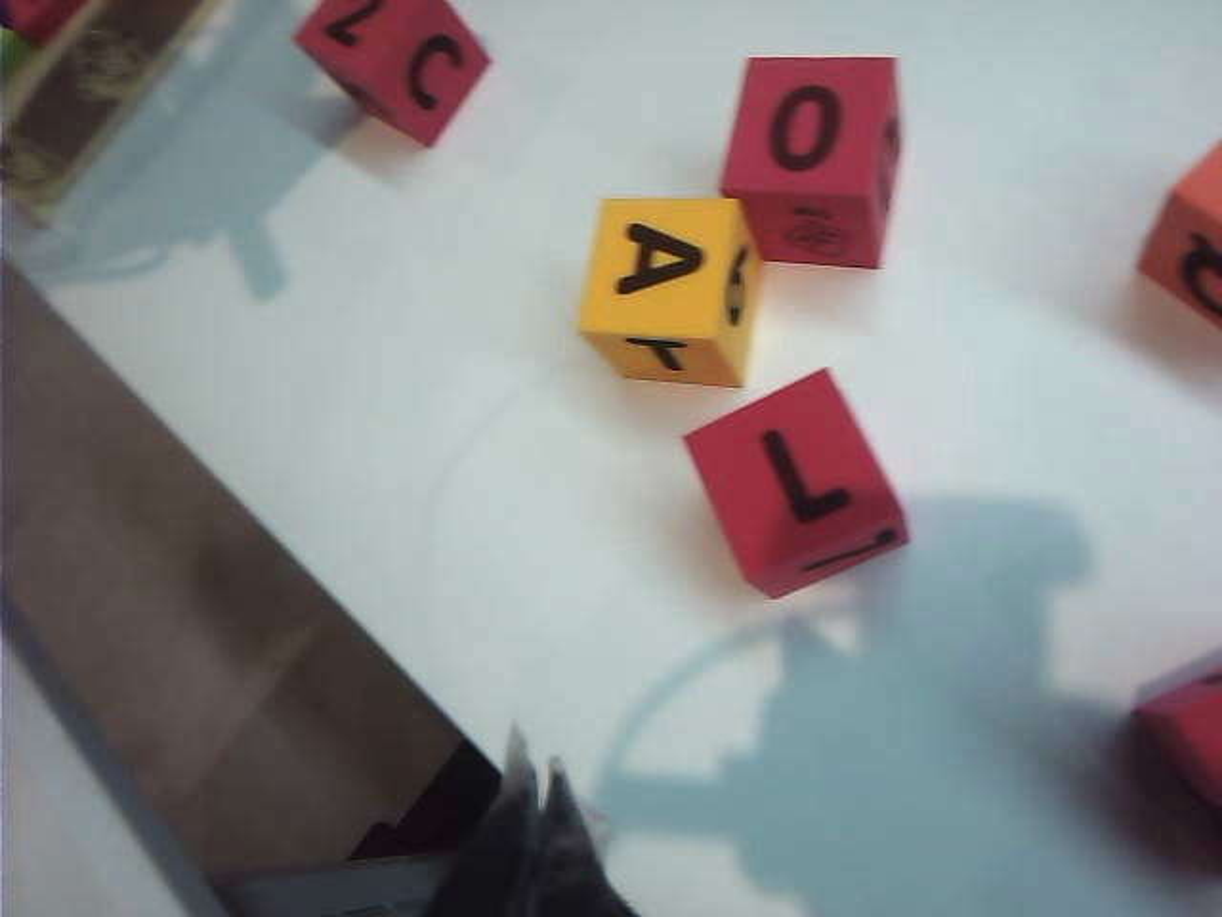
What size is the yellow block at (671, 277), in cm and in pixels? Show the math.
Actual size ~ 6.5 cm
Edge pixels: (663, 378), (678, 199)
Apparent size = sqrt((678 - 663)**2 + (378 - 199)**2) = 180 px
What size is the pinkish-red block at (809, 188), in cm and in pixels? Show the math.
Actual size ~ 6.9 cm
Edge pixels: (805, 263), (817, 59)
Apparent size = sqrt((817 - 805)**2 + (263 - 59)**2) = 204 px
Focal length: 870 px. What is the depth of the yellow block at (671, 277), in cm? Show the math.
Distance = focal length * actual size / apparent size = 870 * 6.5 / 180 = 31.4 cm
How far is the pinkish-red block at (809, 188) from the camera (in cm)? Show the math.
Distance = focal length * actual size / apparent size = 870 * 6.9 / 204 = 29.4 cm
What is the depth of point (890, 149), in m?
0.298
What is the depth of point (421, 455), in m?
0.366
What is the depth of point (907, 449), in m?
0.300
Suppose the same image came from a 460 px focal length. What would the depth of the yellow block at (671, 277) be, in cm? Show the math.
Distance = focal length * actual size / apparent size = 460 * 6.5 / 180 = 16.6 cm
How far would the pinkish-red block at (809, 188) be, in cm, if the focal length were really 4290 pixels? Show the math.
Distance = focal length * actual size / apparent size = 4290 * 6.9 / 204 = 145.1 cm
